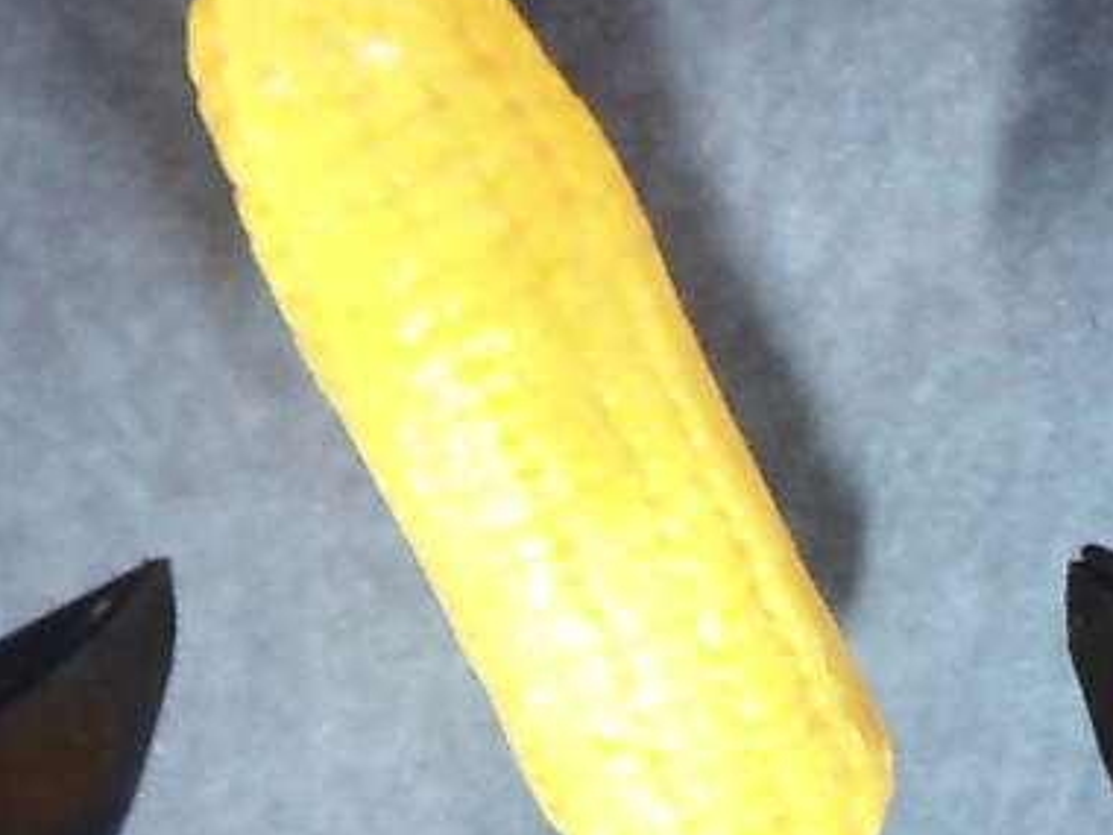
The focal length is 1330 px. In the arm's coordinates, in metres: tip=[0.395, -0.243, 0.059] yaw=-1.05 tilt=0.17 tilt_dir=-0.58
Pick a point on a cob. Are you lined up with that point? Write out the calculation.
Cob: pixel (528, 505)
Spot straight below the gripper: (618, 581)
Offset right in the image ~ -0.009 m
Offset up in the image ~ 0.009 m
Image right, in the arm's axes = (cos(yaw), sin(yaw)) = (cos(-1.05), sin(-1.05)) = (0.498, -0.867)
Image up, in the arm's axes = (-sin(yaw), cos(yaw)) = (0.867, 0.498)
Move = offset right * image right + offset up * image up = -0.009 * (0.498, -0.867) + 0.009 * (0.867, 0.498) = (0.003, 0.012) m
New position = tip + move = (0.395, -0.243) + (0.003, 0.012) = (0.398, -0.231) m
Length of the move = sqrt(0.003**2 + 0.012**2) = 0.012 m
Lined up (within 0.02 m)? 0.012 < 0.02, so yes
